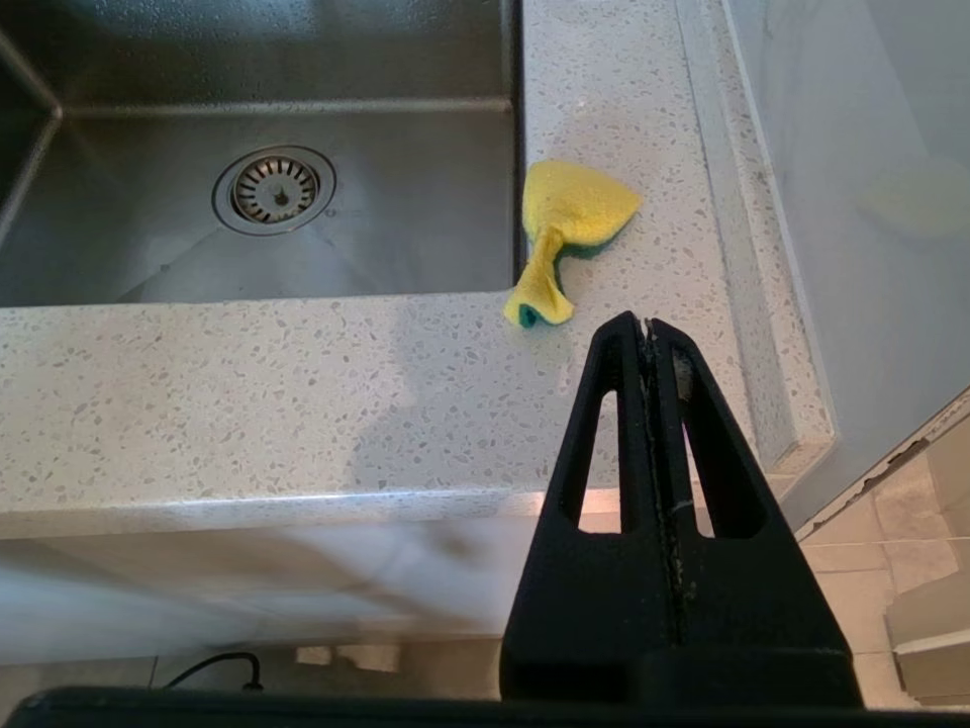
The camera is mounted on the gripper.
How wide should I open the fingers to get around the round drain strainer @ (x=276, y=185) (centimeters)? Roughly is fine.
11 cm.

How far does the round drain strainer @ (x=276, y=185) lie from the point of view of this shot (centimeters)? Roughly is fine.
62 cm.

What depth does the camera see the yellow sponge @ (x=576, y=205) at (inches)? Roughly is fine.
12 in.

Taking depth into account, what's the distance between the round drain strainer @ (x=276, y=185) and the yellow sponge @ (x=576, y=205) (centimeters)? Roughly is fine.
45 cm.

